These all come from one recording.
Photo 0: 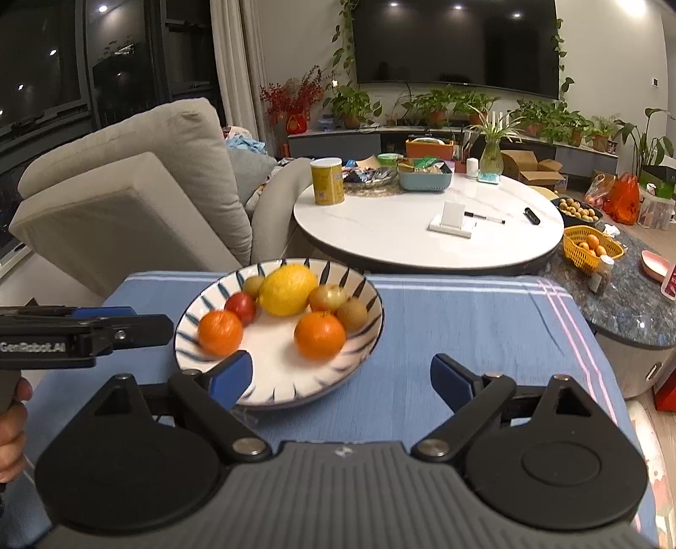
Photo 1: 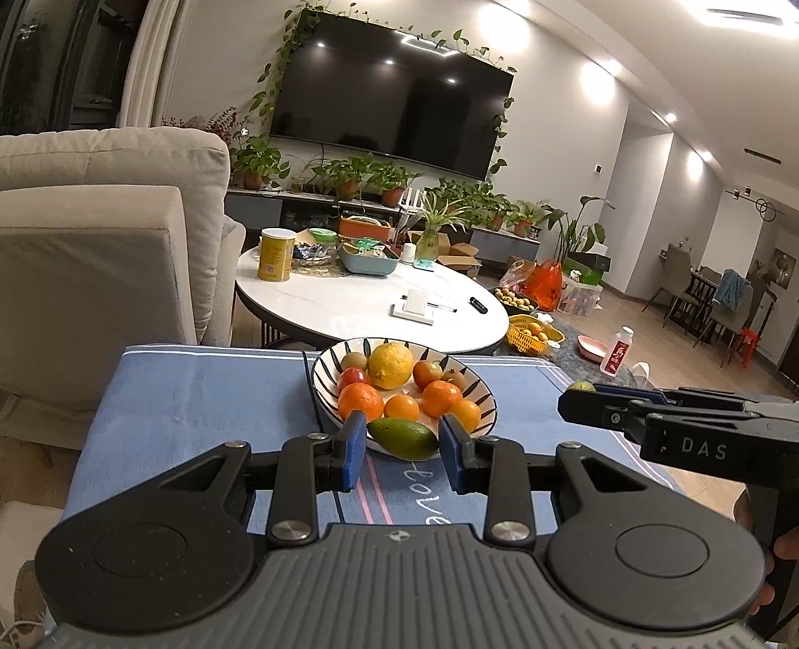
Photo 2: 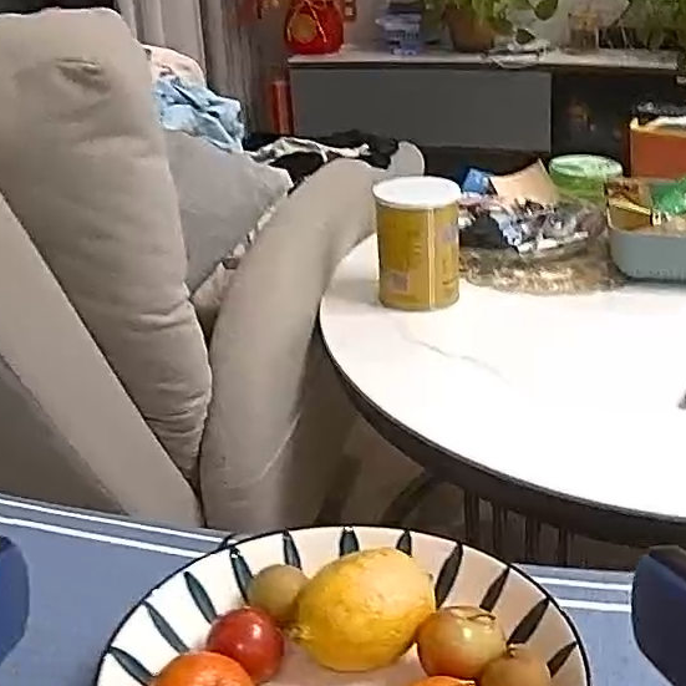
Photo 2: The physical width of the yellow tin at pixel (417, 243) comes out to 8.2 cm.
